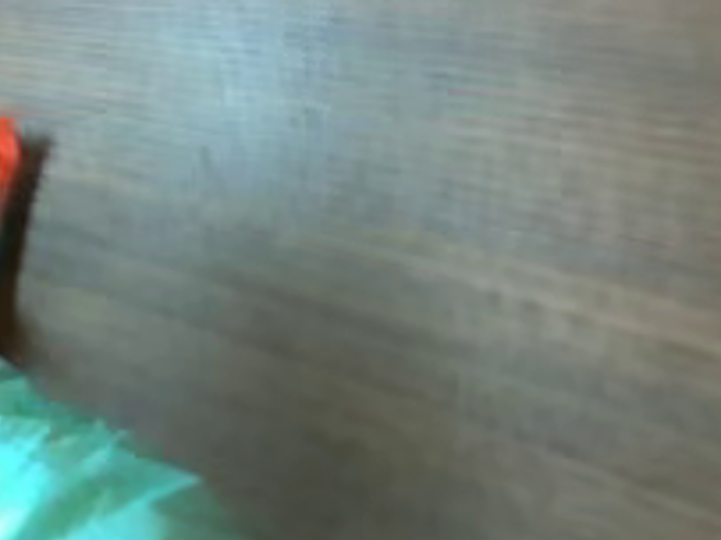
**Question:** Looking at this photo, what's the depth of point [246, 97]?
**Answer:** roughly 27.1 cm

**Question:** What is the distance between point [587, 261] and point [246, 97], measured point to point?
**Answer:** roughly 9.1 cm

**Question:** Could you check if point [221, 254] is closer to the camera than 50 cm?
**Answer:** yep

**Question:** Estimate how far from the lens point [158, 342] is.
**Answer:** roughly 26.7 cm

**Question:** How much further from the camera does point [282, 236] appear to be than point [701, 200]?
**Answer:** roughly 3.9 cm

